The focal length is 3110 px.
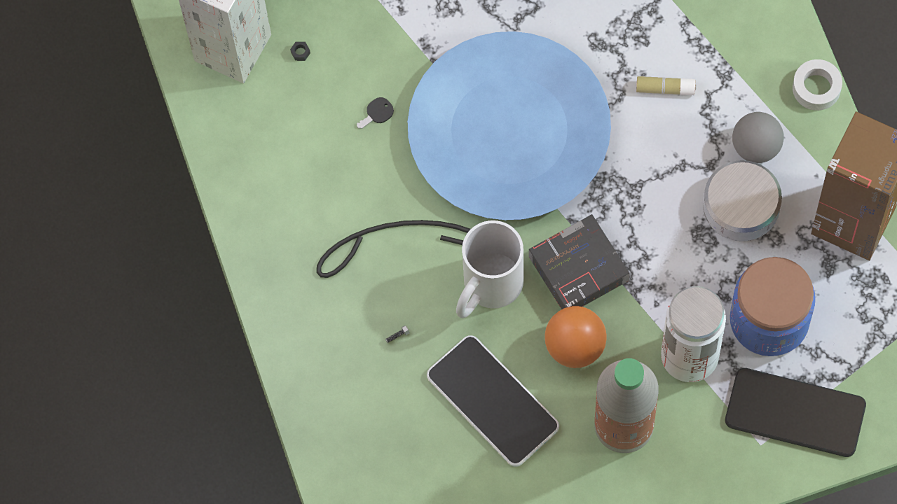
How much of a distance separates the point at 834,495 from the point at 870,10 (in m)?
0.69

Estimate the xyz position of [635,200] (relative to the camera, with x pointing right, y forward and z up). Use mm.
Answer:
(207, 3436, 57)

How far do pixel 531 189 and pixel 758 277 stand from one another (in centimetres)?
28.9

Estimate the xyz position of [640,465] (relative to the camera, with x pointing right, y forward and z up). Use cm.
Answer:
(20.6, 333.4, -22.9)

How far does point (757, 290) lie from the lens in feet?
10.82

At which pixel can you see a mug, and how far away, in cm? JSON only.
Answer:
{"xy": [490, 267], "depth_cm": 341.0}

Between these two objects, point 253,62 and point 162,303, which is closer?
point 253,62

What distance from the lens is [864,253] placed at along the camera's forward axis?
3.39 m

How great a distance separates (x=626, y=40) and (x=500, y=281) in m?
0.36

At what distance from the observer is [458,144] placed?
345.9 centimetres

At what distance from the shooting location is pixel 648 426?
3.28 meters

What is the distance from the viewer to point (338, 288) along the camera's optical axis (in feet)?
11.19

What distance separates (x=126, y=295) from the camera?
411.7 centimetres

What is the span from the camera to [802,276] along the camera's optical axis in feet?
10.83

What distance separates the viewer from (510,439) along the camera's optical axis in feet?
10.95

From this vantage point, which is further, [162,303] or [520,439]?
[162,303]

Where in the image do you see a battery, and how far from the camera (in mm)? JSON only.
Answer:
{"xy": [666, 85], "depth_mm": 3462}

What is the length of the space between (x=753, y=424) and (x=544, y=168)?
0.37 metres
